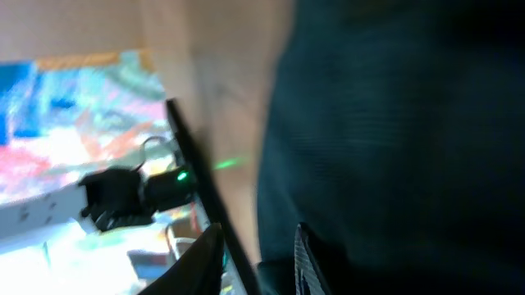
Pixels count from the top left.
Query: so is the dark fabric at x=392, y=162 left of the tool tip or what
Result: no
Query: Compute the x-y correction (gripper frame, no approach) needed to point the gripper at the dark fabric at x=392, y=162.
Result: In the gripper's own frame, pointing the fingers straight at the dark fabric at x=392, y=162 calls for a shift of 0.048 meters right and 0.026 meters up.
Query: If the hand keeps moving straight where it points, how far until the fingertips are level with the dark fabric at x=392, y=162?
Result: The fingertips would come level with the dark fabric at x=392, y=162 after a forward move of 0.013 meters.
